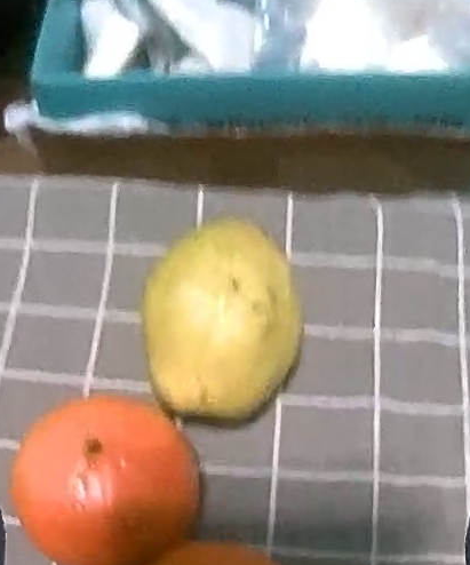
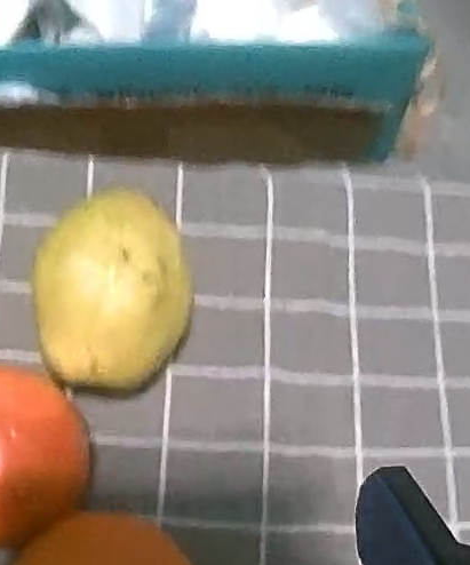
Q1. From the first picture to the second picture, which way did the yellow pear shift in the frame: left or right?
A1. left

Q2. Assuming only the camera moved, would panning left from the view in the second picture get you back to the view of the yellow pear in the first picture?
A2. yes

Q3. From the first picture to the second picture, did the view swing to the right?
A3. yes

